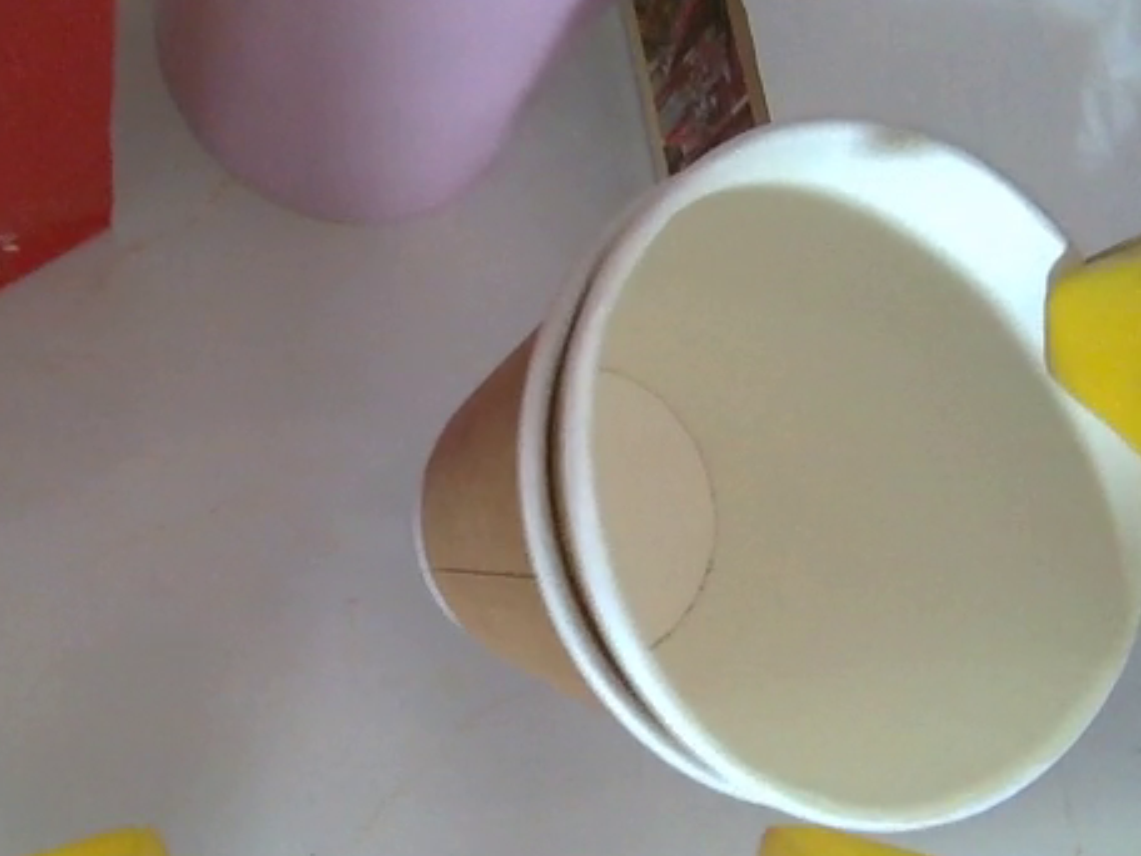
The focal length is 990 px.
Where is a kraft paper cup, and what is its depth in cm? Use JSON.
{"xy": [872, 581], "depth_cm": 16.2}
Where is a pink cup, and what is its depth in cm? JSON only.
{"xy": [354, 56], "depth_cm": 20.4}
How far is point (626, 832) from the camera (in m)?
0.271
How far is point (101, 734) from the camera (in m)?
0.235
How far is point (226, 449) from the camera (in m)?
0.254
